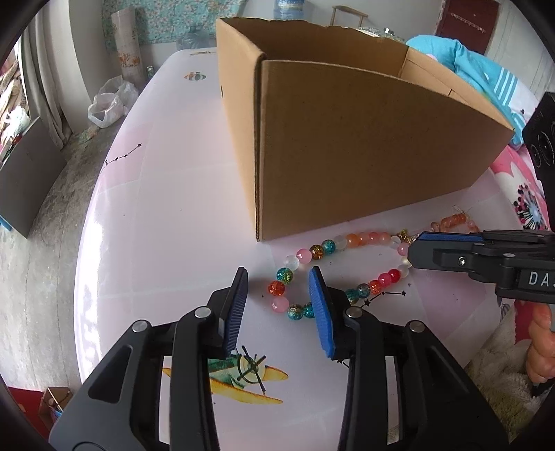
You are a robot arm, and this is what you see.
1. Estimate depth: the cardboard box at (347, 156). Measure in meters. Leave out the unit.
0.090
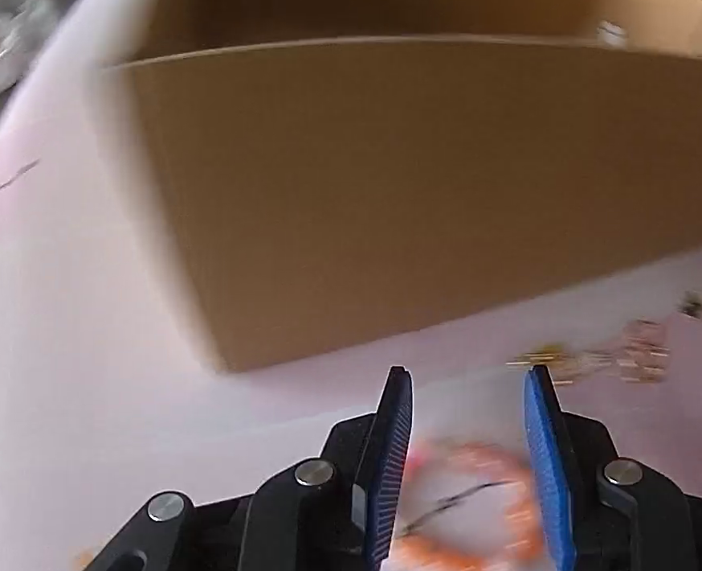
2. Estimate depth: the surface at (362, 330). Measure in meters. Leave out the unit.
0.161
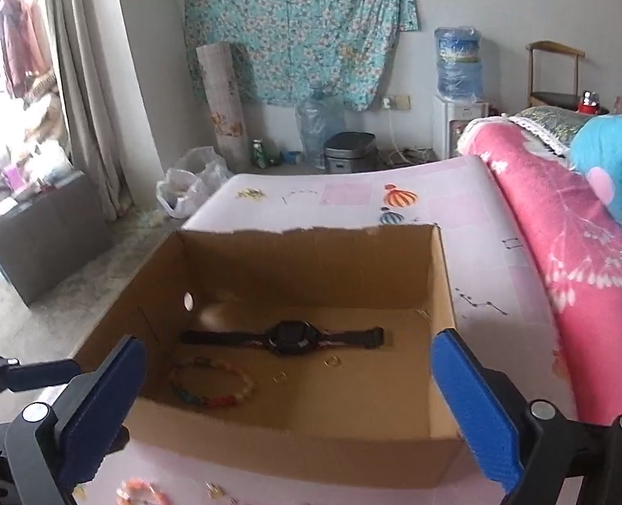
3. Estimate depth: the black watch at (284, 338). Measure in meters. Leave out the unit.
0.376
